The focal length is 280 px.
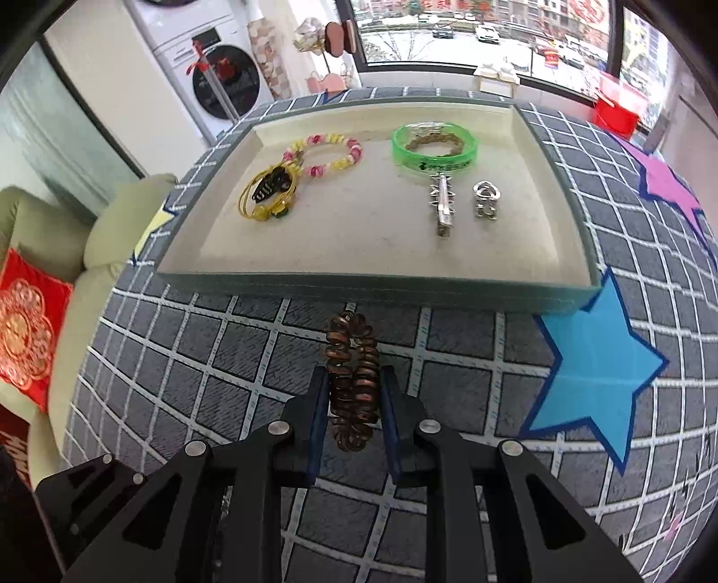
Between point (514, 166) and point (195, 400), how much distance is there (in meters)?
0.304

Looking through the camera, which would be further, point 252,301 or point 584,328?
point 252,301

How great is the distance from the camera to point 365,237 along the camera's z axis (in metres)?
0.177

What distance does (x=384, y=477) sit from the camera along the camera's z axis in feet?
0.379

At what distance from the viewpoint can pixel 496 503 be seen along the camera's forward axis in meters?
0.054

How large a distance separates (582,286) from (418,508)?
13.3 centimetres

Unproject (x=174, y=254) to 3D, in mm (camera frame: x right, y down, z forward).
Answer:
(-145, -42, 190)

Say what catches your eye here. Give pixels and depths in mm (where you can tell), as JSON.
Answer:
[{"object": "small silver clasp", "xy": [487, 202], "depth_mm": 161}, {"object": "tray", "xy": [377, 287], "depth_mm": 136}, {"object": "yellow hair ties", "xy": [269, 193]}, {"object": "spiral bracelet", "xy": [352, 381]}, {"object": "tabletop", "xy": [234, 359], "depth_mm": 162}, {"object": "green bangle", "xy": [435, 146]}]

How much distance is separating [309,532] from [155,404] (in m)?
0.143

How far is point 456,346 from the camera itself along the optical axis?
137 millimetres

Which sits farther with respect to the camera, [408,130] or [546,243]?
[408,130]

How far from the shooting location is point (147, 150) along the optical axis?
632 mm

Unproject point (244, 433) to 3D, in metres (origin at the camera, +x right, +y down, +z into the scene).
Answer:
(-0.062, 0.074, 0.139)

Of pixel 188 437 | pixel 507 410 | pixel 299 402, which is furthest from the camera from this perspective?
pixel 188 437

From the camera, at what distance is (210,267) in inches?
7.92

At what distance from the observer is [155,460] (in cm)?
14.0

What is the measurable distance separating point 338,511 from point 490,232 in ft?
0.610

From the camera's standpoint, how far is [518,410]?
11.4 centimetres
